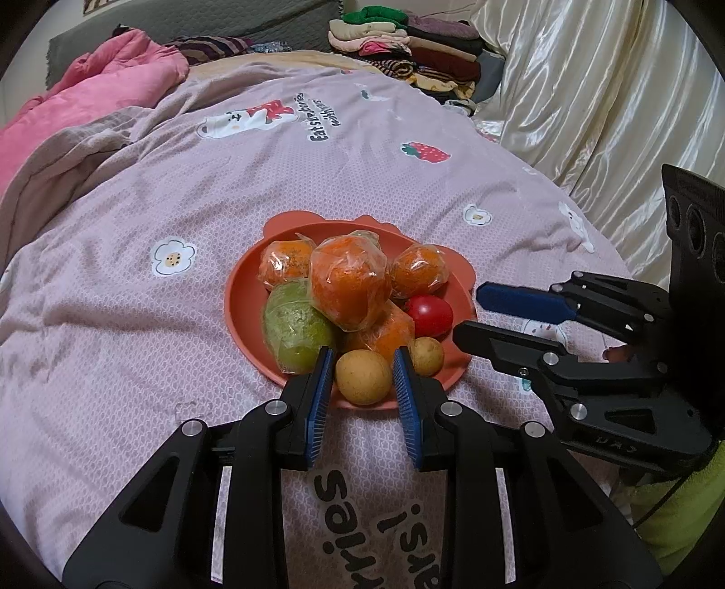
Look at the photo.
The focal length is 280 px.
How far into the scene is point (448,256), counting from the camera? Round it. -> Approximately 19 cm.
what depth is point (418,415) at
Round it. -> Approximately 8 cm.
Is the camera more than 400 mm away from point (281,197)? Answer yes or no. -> No.
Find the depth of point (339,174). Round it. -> Approximately 26 cm.
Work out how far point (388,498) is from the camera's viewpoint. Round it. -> Approximately 11 cm.
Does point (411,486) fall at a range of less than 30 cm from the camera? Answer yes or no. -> Yes.
